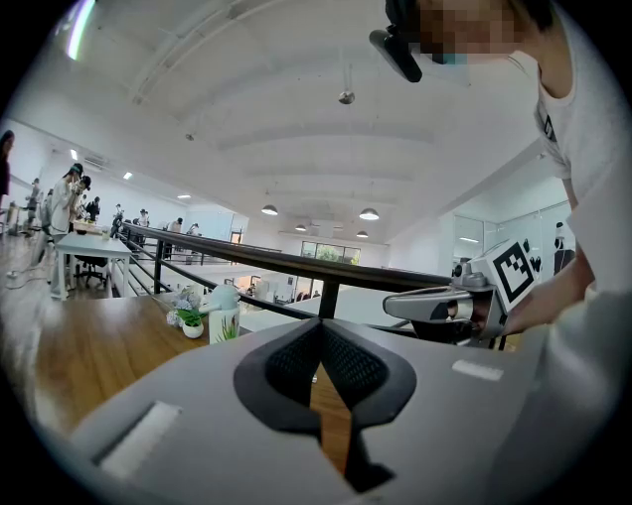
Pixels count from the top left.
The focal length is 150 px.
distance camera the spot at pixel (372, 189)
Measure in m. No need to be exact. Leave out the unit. 3.8
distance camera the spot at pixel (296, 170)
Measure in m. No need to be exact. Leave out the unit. 3.7
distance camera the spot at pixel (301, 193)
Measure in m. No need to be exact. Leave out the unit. 4.5
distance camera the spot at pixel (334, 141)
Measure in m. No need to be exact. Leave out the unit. 2.7
